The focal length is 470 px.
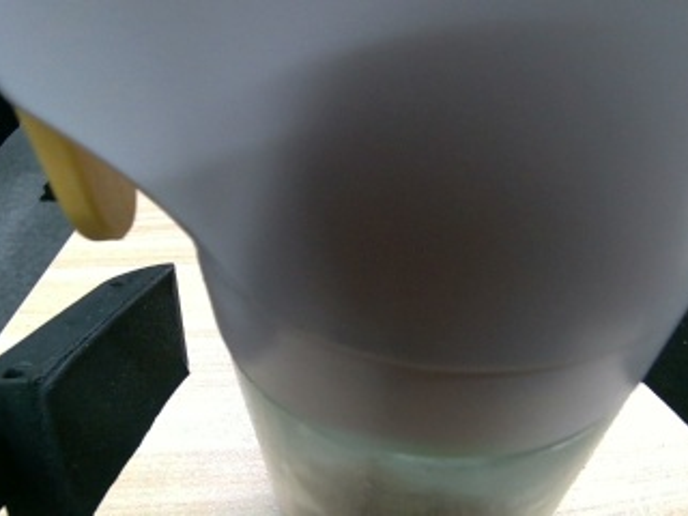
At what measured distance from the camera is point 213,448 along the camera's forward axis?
18.8 cm

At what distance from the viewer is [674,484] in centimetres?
16.6

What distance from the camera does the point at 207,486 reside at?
176 millimetres

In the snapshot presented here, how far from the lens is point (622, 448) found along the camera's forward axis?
0.584ft

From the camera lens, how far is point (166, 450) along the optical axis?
18.8cm

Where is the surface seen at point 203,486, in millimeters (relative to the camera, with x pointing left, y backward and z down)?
(52, -176, 86)

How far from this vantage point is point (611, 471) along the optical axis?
17.1cm

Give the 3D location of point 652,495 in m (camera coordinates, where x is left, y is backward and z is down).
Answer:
(-0.113, -0.164, 0.087)

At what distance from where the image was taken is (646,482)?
0.167 m

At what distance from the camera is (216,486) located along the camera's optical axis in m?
0.176

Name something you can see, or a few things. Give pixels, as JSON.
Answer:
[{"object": "jar", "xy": [428, 216]}]
